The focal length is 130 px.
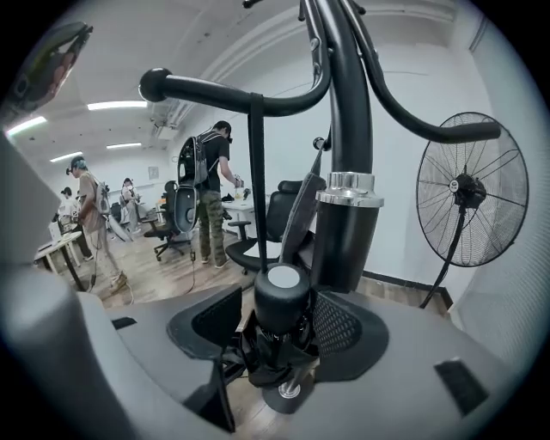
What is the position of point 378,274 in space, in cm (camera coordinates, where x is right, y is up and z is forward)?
(116.3, -60.3, 116.5)

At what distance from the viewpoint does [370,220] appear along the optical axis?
0.079 m

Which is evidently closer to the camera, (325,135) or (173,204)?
(325,135)

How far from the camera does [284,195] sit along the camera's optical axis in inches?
56.99

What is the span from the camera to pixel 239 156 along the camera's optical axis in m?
1.886

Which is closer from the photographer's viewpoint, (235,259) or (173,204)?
(235,259)

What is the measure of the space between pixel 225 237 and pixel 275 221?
1487 mm

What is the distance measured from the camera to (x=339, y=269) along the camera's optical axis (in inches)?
3.69

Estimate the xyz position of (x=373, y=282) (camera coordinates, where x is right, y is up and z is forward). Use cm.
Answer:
(111.1, -69.4, 117.5)

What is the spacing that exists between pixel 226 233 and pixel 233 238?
0.325 meters

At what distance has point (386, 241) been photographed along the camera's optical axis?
3.318 feet

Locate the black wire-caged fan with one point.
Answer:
[472,202]

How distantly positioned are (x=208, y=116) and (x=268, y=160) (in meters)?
2.025

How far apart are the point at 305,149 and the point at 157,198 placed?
614.1 centimetres

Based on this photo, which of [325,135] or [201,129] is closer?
[325,135]

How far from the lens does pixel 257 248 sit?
1.067 m

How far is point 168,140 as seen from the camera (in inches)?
149.02

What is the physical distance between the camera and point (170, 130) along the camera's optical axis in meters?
2.592
